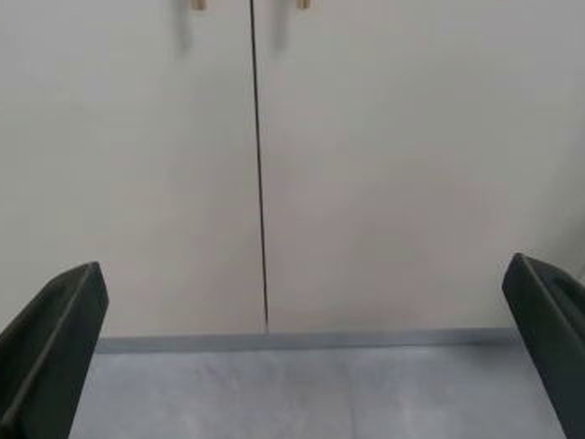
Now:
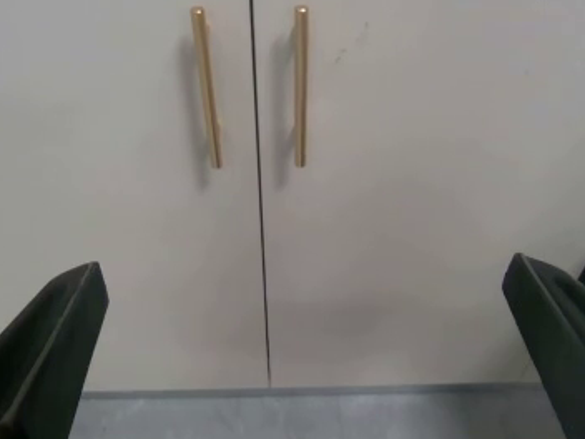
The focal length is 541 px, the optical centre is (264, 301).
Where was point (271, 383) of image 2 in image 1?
[269, 328]
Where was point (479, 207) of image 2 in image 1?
[518, 78]
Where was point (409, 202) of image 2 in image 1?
[433, 70]
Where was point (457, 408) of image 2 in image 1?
[478, 361]
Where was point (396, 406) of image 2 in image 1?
[409, 359]
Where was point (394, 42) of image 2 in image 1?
out of view
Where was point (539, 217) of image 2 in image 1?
out of view
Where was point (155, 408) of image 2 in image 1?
[138, 362]
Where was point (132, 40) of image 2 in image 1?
out of view
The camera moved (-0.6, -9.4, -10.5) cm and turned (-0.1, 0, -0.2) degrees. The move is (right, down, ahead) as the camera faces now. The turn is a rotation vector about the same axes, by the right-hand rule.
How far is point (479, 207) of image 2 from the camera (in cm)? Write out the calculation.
Same point in image 1: (518, 78)
Lens distortion: small
With the camera's turn undone = (518, 78) rotated by (0.1, 0, 0.2) degrees = (519, 78)
Shift in y = 78 − 207 = -129 px
Pixels from centre = 78 − 301 = -223 px
Depth = (focal length × move down − pixels from centre × move ahead) ÷ shift = (541 × (-9.4) − (-223) × (-10.5)) ÷ (-129) = (-5085.4 − 2341.5) ÷ (-129) = -7426.9 ÷ (-129) = 57.6 cm
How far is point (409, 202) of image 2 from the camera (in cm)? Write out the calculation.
Same point in image 1: (433, 70)
Lens distortion: small
With the camera's turn undone = (433, 70) rotated by (0.1, 0, 0.2) degrees = (434, 69)
Shift in y = 69 − 202 = -133 px
Pixels from centre = 69 − 301 = -232 px
Depth = (focal length × move down − pixels from centre × move ahead) ÷ shift = (541 × (-9.4) − (-232) × (-10.5)) ÷ (-133) = (-5085.4 − 2436) ÷ (-133) = -7521.4 ÷ (-133) = 56.6 cm
